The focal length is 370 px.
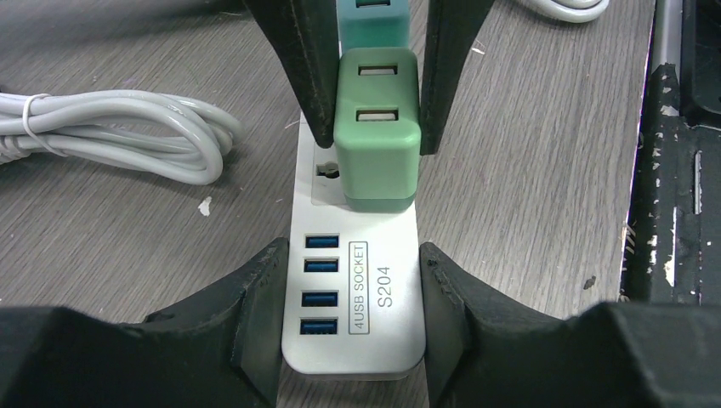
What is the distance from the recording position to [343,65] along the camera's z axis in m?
0.117

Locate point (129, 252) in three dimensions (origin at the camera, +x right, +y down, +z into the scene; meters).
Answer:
(-0.110, 0.022, 0.173)

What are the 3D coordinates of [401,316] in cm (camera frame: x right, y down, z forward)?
(1.4, 3.7, 12.4)

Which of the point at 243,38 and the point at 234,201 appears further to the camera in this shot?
the point at 243,38

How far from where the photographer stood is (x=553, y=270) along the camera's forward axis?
162 millimetres

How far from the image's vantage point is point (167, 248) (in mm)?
173

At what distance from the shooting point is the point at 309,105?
105mm

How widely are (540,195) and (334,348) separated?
0.124 meters

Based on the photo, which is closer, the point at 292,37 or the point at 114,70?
the point at 292,37

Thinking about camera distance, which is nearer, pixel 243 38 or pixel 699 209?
pixel 699 209

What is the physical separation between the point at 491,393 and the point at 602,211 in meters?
0.144

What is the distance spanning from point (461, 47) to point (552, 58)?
177 millimetres

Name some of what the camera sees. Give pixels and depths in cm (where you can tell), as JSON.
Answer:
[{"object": "pale green plug", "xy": [377, 136], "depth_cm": 10.4}, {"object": "coiled white cable", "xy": [110, 136]}, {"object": "white socket strip", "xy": [355, 280], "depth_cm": 13.1}]

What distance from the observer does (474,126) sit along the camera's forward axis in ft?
0.658

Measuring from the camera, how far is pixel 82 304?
0.162m

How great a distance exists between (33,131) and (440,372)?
19.6 centimetres

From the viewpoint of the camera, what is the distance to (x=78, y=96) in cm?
15.7

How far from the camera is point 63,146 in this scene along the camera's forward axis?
6.77 inches
